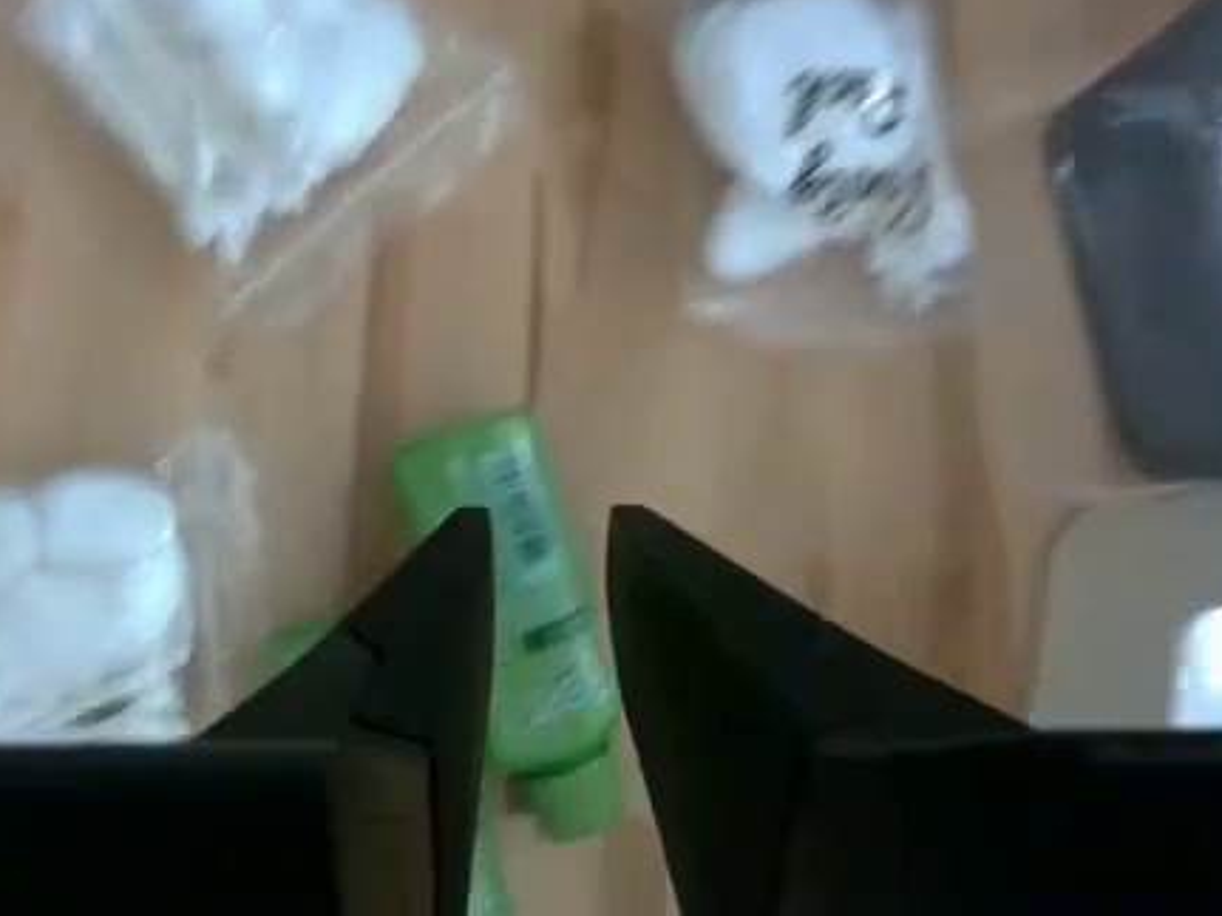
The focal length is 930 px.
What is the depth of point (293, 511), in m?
0.232
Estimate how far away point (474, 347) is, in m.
0.246
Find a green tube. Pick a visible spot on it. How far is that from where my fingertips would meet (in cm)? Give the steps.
Where the fingertips would meet: pixel (570, 559), depth: about 10.9 cm
Green tube: pixel (474, 463), depth: about 21.5 cm
Forward = object depth - fingertip depth = 21.5 - 10.9 = 10.6 cm
Right of the fingertips: about -1.2 cm
Down from the fingertips: about -0.4 cm
Total distance = sqrt(forward^2 + right^2 + down^2) = sqrt(10.6^2 + (-1.2)^2 + (-0.4)^2) = 10.7 cm
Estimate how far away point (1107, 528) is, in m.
0.254
